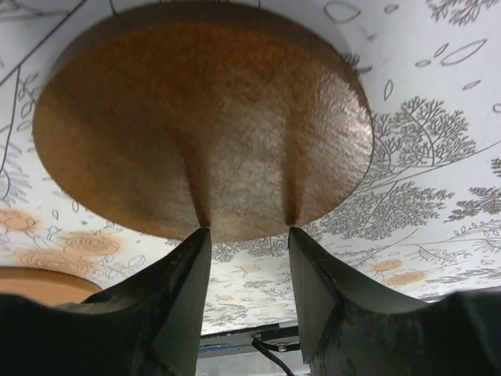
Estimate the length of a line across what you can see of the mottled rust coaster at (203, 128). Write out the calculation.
Real size ≈ 9.6 cm
Opposite edges: (36, 110), (371, 131)
Size in the image = √((371 − 36)² + (131 − 110)²) = 336 px
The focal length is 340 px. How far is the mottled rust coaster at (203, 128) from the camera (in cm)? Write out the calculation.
Depth = focal length × real size ÷ size in the image = 340 × 9.6 ÷ 336 = 9.7 cm
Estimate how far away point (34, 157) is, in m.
0.122
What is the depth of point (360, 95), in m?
0.093
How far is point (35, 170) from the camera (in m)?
0.129
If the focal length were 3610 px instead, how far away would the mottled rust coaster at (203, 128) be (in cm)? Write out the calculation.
Depth = focal length × real size ÷ size in the image = 3610 × 9.6 ÷ 336 = 103.1 cm
